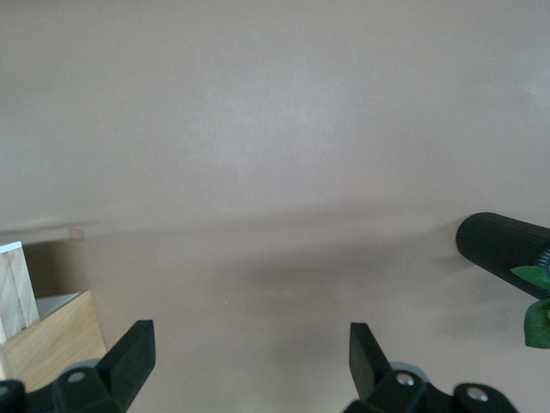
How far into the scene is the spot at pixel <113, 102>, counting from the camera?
The distance between the lens and the spot at pixel <113, 102> is 570 millimetres.

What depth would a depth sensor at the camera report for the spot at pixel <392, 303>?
In camera coordinates, the spot at pixel <392, 303> has a depth of 627 millimetres.

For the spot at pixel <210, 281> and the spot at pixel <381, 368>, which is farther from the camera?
As for the spot at pixel <210, 281> and the spot at pixel <381, 368>, the farther away is the spot at pixel <210, 281>.

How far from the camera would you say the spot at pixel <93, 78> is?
The spot at pixel <93, 78> is at a depth of 564 millimetres.

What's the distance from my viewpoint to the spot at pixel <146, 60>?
Looking through the camera, the spot at pixel <146, 60> is about 560 millimetres away.

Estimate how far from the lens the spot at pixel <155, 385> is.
The z-distance from the camera to the spot at pixel <155, 385> is 652 millimetres.

